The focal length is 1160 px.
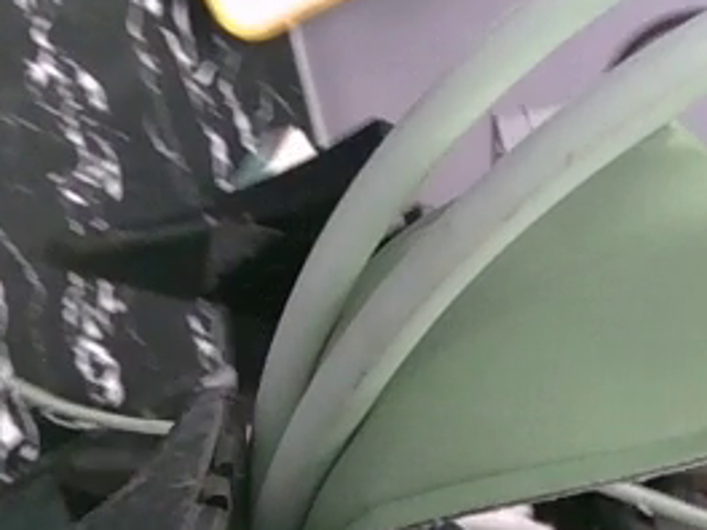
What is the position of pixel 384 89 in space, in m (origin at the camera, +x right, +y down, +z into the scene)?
(0.023, -0.137, 0.910)

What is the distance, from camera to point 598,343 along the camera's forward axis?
0.111 meters

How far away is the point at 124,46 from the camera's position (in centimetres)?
73.1

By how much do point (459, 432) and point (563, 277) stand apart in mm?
20

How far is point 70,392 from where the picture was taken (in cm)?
66.8

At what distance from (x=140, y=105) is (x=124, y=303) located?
0.129 metres

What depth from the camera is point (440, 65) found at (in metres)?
0.878

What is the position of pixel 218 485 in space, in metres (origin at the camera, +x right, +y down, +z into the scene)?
(-0.013, 0.020, 0.107)

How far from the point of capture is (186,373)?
74.9cm

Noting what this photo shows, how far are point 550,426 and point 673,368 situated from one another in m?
0.012

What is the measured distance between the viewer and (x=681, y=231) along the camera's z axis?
115 millimetres

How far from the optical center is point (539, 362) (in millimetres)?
111

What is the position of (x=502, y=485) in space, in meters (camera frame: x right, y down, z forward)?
(0.013, 0.020, 0.105)

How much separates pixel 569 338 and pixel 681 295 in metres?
0.011

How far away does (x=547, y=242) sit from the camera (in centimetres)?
12.0

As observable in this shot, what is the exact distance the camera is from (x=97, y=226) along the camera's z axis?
27.51 inches
